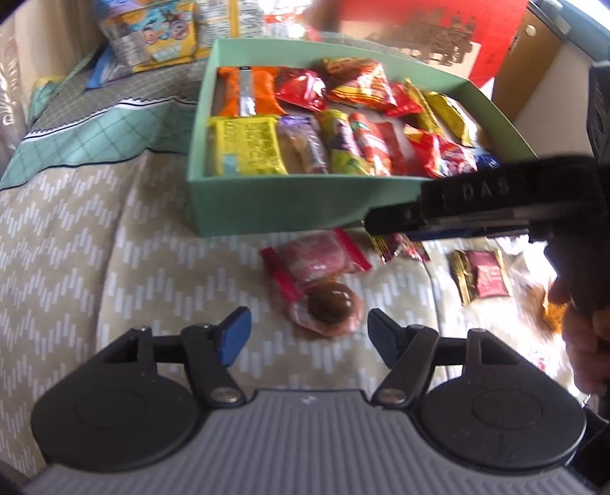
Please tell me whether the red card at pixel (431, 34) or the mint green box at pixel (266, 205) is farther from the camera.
red card
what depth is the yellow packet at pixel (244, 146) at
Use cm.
21.0
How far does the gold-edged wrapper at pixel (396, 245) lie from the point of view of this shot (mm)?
197
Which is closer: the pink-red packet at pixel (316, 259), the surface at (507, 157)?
pink-red packet at pixel (316, 259)
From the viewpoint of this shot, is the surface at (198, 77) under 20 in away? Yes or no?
yes
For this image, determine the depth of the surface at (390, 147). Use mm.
264
